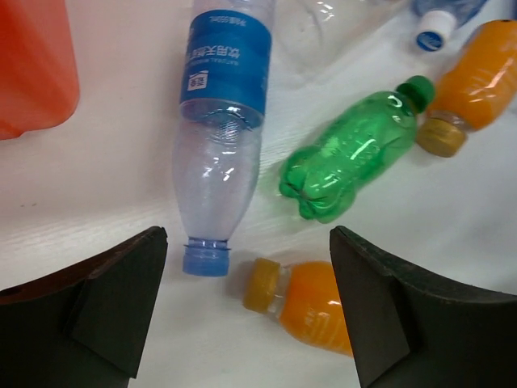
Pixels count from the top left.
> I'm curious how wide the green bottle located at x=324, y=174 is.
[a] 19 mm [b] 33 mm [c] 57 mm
[c]
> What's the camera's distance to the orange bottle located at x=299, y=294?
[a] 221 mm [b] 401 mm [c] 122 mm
[a]
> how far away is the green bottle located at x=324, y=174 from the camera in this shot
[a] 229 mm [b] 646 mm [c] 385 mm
[a]
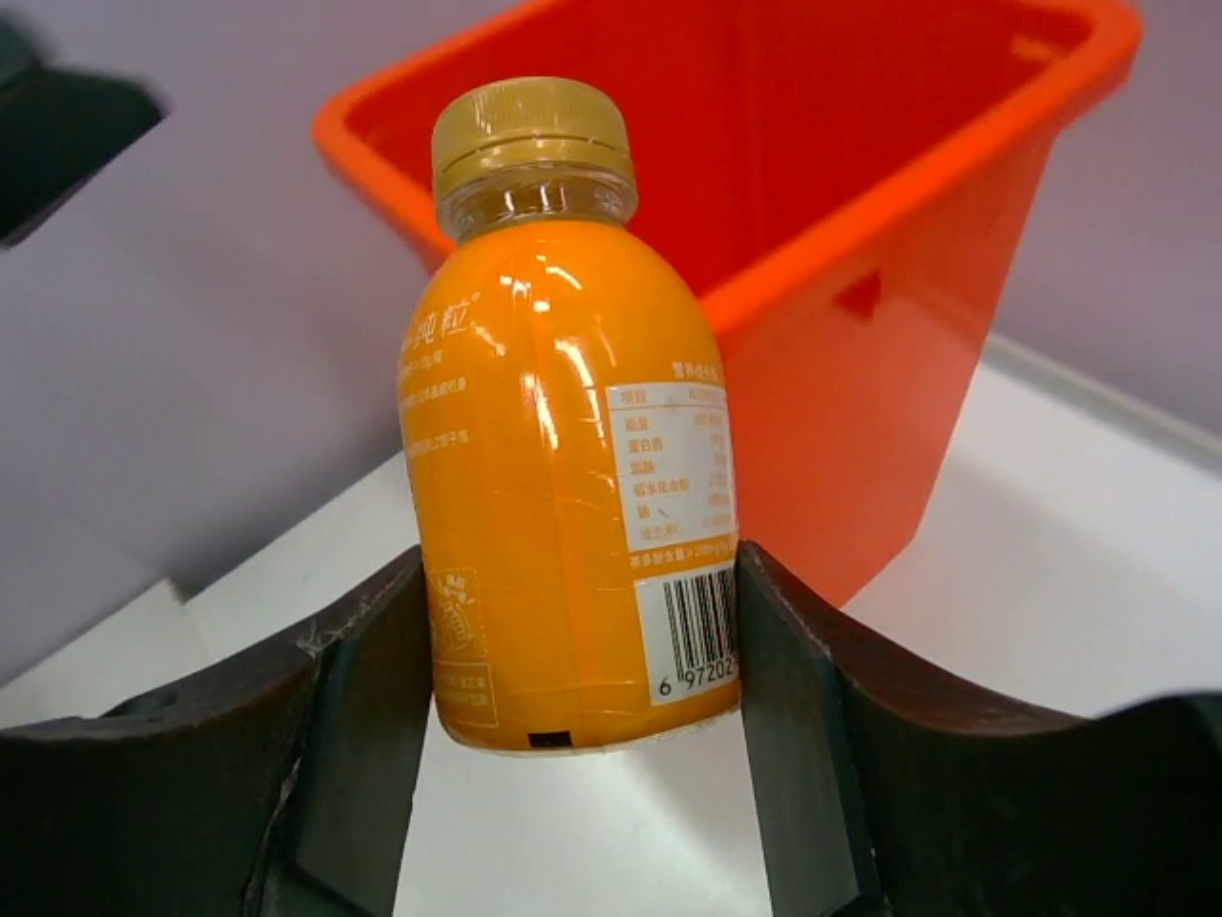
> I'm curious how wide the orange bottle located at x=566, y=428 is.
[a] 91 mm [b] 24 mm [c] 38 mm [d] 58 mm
[d]
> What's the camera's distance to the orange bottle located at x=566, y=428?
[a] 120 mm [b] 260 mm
[a]
